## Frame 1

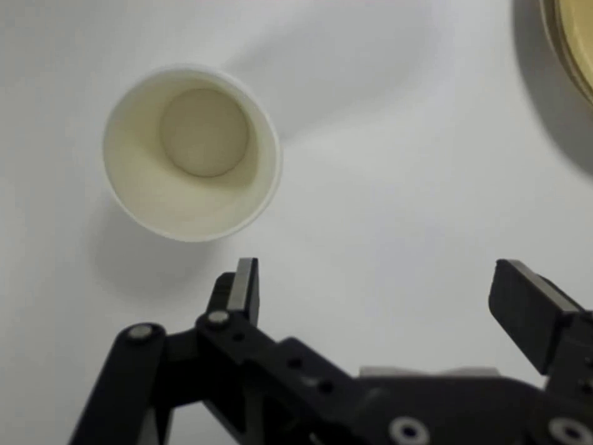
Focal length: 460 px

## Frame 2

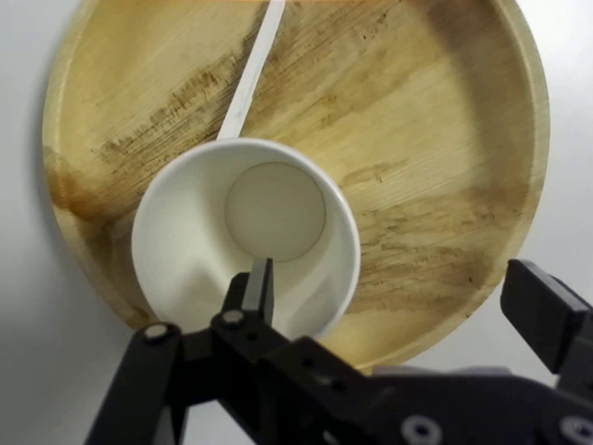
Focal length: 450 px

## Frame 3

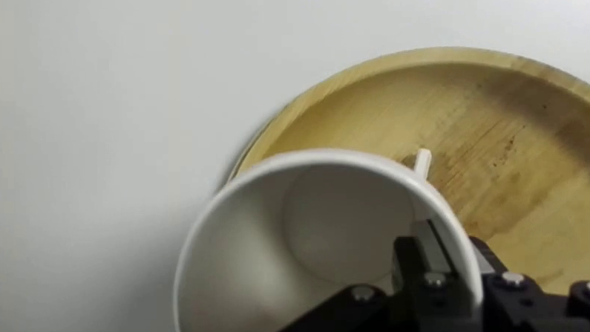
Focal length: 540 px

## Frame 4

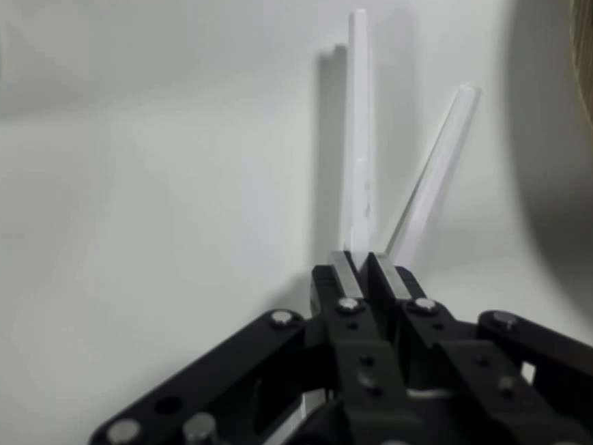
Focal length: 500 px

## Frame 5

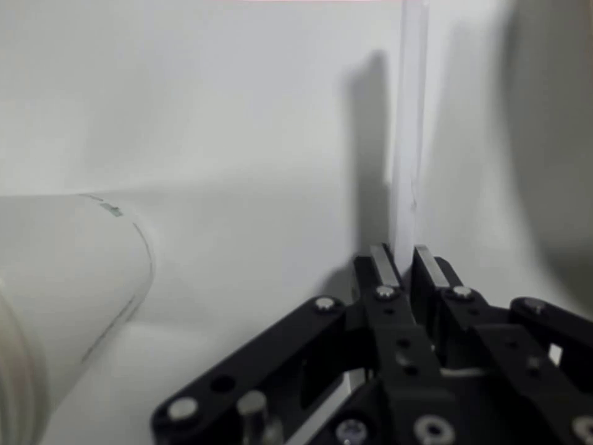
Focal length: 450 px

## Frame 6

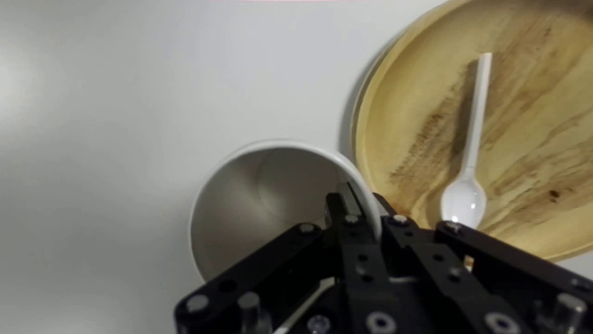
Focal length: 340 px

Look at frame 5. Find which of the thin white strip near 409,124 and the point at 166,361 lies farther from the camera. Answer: The more distant is the point at 166,361.
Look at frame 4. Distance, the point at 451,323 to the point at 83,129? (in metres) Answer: They're about 0.140 metres apart.
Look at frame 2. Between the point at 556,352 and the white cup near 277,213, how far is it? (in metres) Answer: About 0.152 metres.
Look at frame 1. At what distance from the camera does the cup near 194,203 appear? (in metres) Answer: Estimated at 0.259 metres.
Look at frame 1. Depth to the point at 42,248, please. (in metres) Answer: Maybe 0.308 metres.
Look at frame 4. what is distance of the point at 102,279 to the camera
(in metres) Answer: Somewhere near 0.189 metres.
